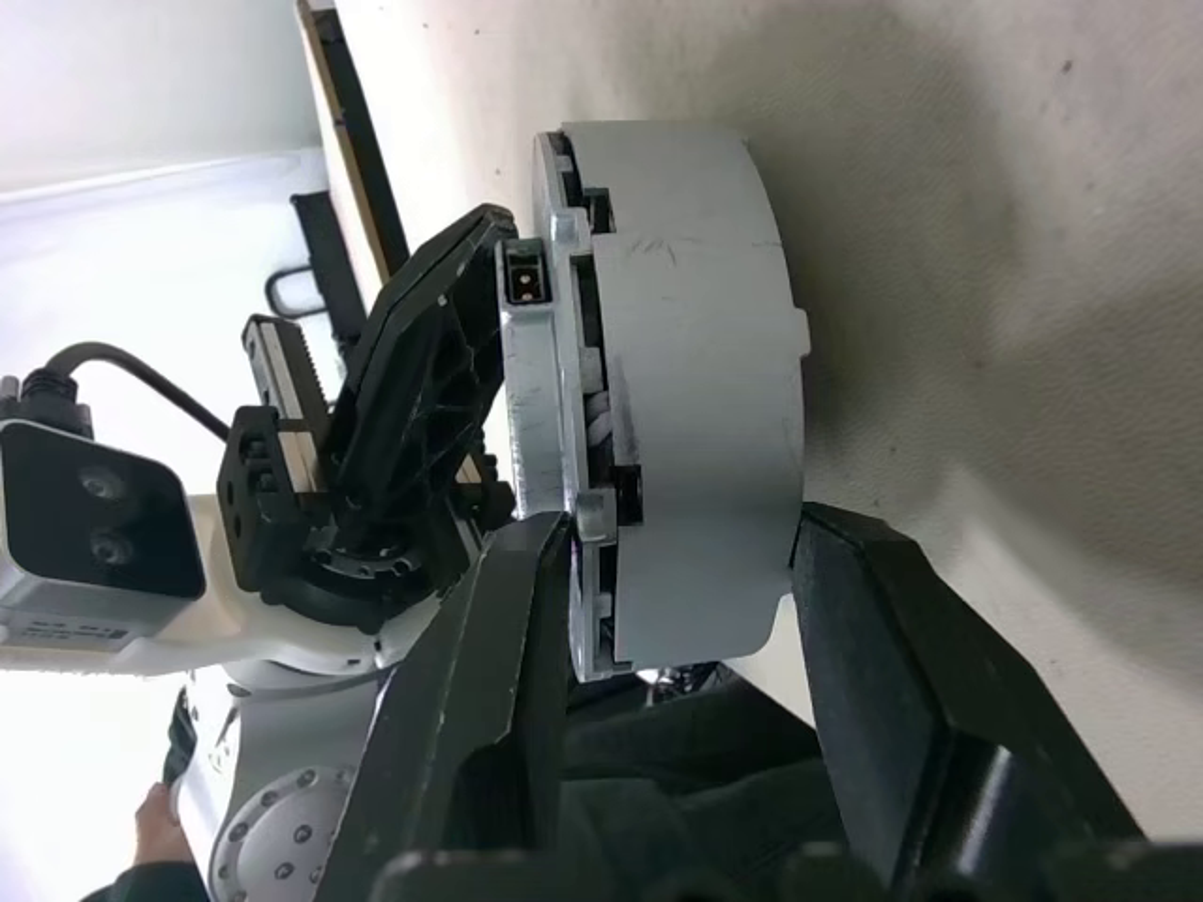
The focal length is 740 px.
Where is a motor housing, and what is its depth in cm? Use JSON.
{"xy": [698, 378], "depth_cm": 8.9}
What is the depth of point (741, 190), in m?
0.10
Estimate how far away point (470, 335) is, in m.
0.14
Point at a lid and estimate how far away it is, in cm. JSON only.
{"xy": [532, 423], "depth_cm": 10.2}
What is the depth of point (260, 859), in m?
0.22
